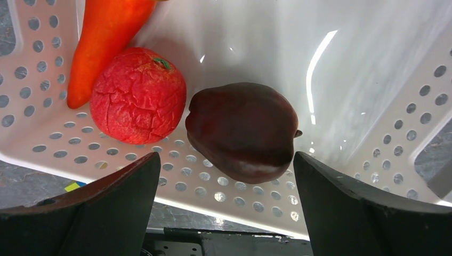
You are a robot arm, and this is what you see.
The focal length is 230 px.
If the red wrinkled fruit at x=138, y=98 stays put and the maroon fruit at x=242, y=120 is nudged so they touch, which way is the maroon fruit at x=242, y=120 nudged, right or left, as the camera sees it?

Left

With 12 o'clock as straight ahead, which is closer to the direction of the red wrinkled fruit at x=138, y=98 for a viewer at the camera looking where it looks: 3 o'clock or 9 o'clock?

9 o'clock

